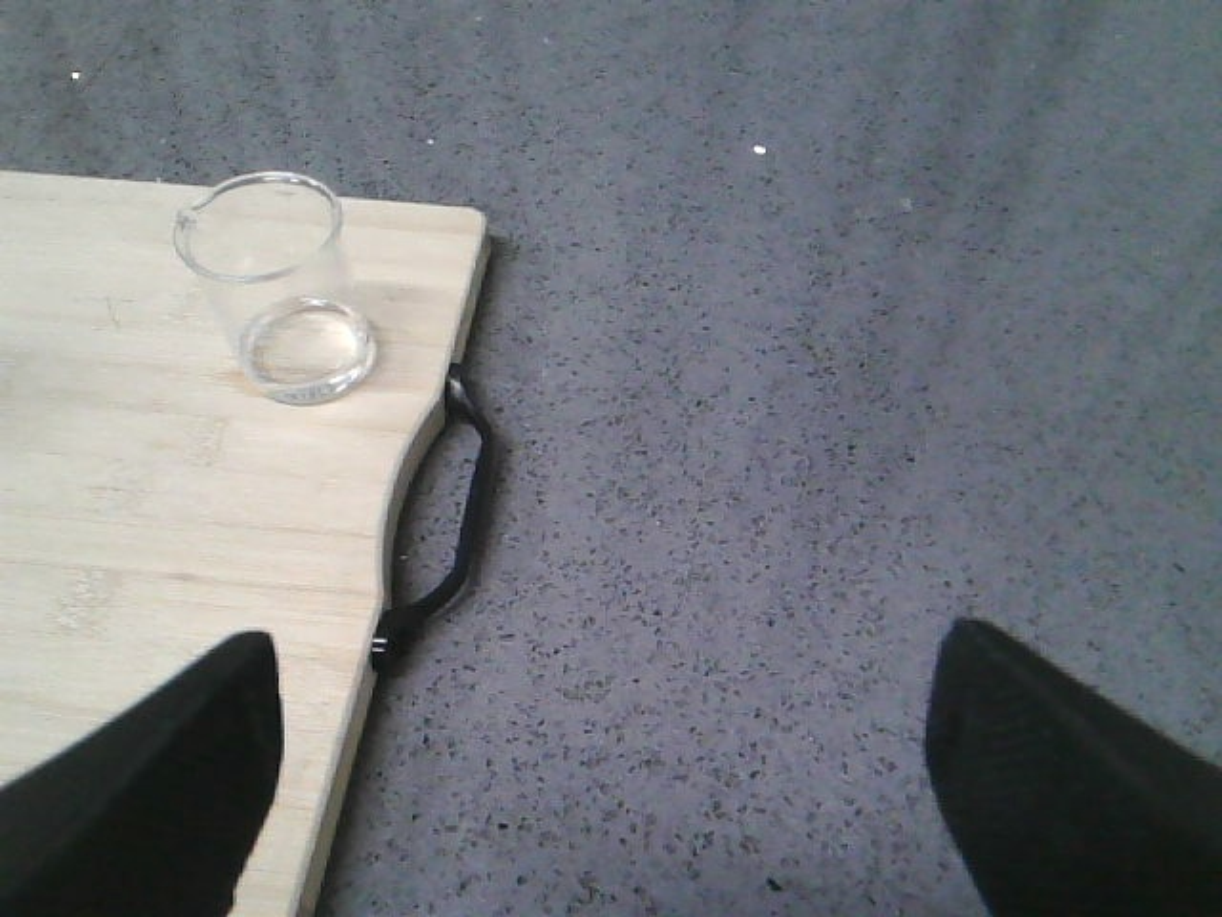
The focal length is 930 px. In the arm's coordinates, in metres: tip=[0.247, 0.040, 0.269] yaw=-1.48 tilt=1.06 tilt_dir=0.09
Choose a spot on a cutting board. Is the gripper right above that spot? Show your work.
Cutting board: pixel (184, 511)
Going straight down, the gripper lands: below the image
Error right in the image ≈ -0.134 m
Error up in the image ≈ 0.122 m
Image right, in the arm's axes = (cos(yaw), sin(yaw)) = (cos(-1.48), sin(-1.48)) = (0.091, -0.996)
Image up, in the arm's axes = (-sin(yaw), cos(yaw)) = (0.996, 0.091)
Move = error right × image right + error up × image up = -0.134 × (0.091, -0.996) + 0.122 × (0.996, 0.091) = (0.109, 0.145) m
Target = tip + move = (0.247, 0.040) + (0.109, 0.145) = (0.356, 0.185) m
Length of the move = √(0.109² + 0.145²) = 0.181 m
Lined up (within 0.02 m)? 0.181 ≥ 0.02, so no
